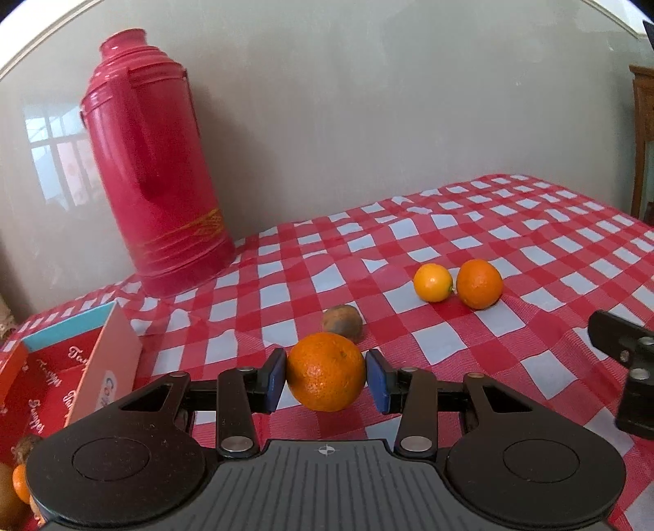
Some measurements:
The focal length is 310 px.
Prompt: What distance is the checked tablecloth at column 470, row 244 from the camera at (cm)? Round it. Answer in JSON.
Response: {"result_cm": 31}

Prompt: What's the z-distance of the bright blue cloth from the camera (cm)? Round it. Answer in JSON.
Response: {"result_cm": null}

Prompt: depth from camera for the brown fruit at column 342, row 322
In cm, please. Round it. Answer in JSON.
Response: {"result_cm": 21}

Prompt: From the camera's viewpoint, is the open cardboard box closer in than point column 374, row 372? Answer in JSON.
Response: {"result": false}

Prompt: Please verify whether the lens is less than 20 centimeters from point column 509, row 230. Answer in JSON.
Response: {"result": false}

